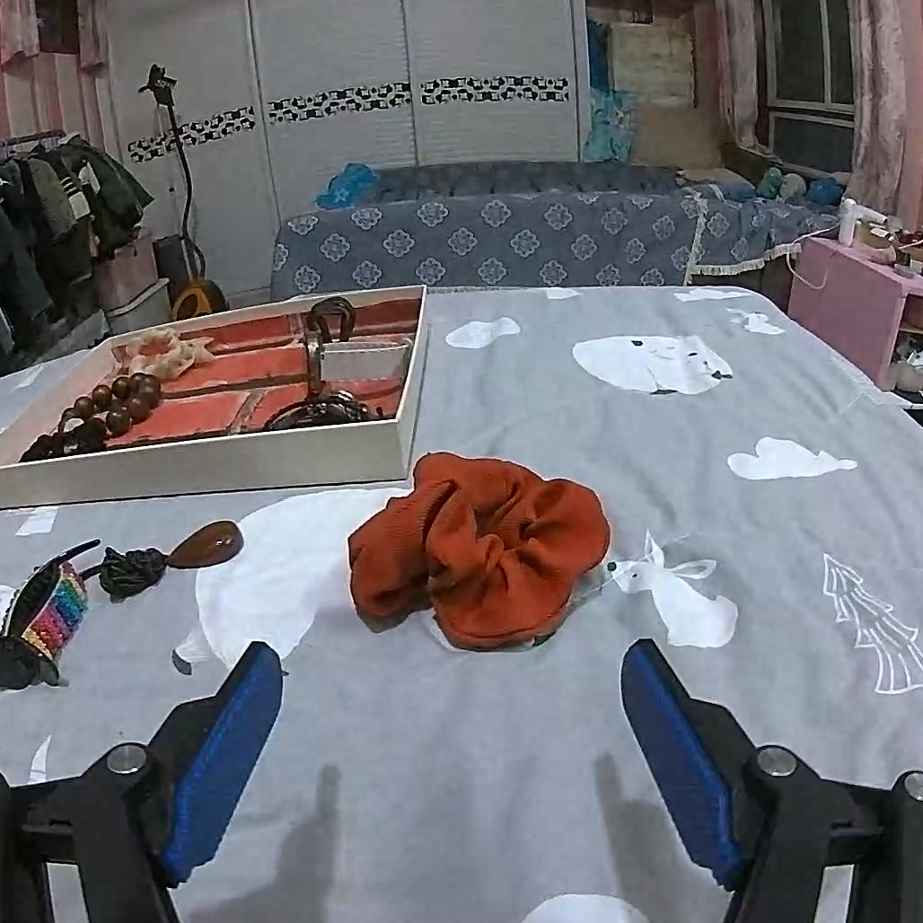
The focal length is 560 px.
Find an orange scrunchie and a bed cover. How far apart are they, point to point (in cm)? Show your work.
Orange scrunchie: at (488, 541), depth ~ 19.4 cm
Bed cover: at (453, 894), depth ~ 12.6 cm
Difference in the image plane ~ 9.5 cm
Depth difference = 19.4 - 12.6 = 6.8 cm
Straight-line distance = sqrt(difference in the image plane**2 + depth difference**2) = sqrt(9.5**2 + 6.8**2) = 11.7 cm
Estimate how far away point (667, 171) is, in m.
2.748
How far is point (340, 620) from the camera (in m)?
0.215
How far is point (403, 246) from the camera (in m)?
1.462
